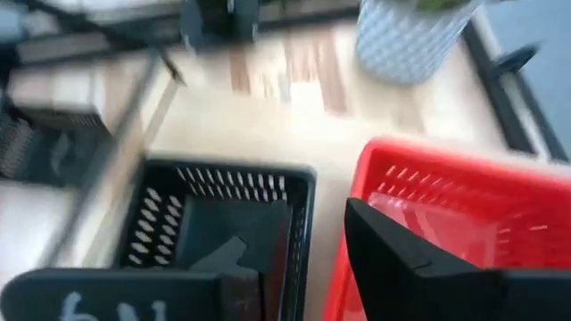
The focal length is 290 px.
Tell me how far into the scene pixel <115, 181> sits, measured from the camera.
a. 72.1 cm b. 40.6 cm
b
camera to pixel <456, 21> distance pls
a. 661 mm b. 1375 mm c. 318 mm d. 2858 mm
c
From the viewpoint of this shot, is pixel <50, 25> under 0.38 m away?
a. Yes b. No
b
